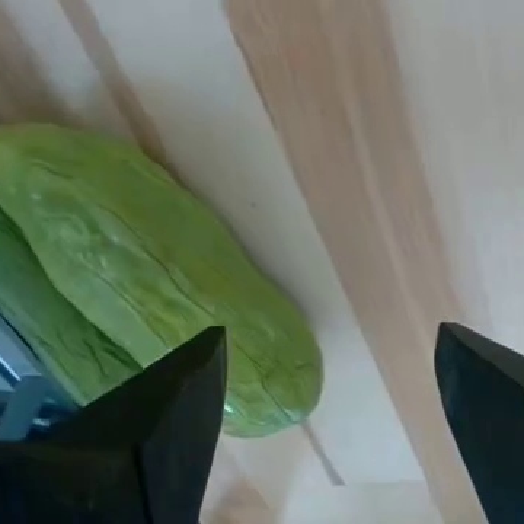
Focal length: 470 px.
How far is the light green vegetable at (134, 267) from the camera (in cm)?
13.6
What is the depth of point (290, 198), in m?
0.144
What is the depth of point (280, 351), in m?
0.142
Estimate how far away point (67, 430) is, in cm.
6.0
